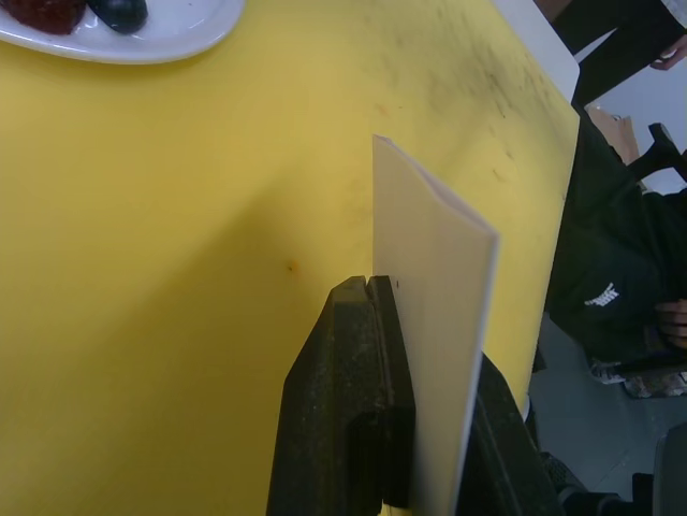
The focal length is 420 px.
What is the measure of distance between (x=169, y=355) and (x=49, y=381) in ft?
0.072

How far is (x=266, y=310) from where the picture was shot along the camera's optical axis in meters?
0.111

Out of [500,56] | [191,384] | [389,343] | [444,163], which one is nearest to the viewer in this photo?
[389,343]

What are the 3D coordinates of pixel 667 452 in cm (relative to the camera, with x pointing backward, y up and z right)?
(-23.1, -10.6, 17.9)

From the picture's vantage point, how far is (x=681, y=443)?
0.747ft

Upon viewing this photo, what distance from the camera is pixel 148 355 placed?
91 millimetres

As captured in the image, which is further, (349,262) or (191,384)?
(349,262)

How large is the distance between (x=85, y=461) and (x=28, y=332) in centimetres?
2.7

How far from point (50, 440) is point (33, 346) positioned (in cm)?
1.8

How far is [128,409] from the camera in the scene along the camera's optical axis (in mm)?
85

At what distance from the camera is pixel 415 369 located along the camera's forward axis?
6.2 centimetres

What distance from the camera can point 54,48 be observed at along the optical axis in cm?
9.2

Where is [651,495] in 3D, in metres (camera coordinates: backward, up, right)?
(-0.228, -0.129, 0.168)

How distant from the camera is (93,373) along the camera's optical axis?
0.275 feet

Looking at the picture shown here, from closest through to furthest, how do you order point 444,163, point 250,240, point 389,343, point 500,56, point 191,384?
point 389,343
point 191,384
point 250,240
point 444,163
point 500,56

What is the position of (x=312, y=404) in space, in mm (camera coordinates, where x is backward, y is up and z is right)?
(-61, -21, -4)

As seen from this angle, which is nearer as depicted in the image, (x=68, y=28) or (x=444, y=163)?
(x=68, y=28)

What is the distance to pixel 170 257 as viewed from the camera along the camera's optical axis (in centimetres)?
10.1

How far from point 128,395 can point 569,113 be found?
40.2 cm

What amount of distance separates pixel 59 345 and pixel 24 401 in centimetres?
1.1

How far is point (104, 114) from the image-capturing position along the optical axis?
10.4cm

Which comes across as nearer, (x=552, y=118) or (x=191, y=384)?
(x=191, y=384)

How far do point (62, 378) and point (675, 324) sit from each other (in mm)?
1072
